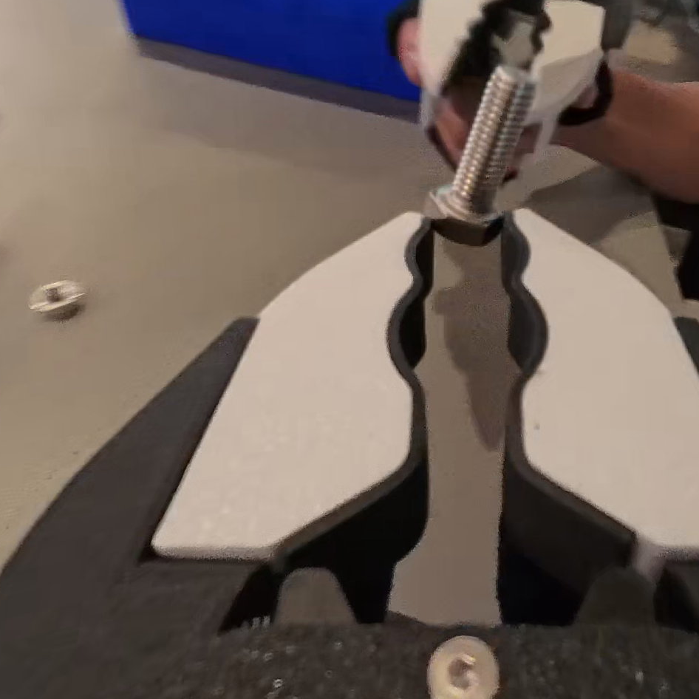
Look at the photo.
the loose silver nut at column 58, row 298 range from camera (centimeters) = 33.7
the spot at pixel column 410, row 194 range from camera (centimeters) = 41.1
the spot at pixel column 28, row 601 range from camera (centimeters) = 7.0
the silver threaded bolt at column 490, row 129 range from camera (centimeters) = 10.7
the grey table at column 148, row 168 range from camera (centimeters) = 40.0
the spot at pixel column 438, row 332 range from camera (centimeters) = 34.4
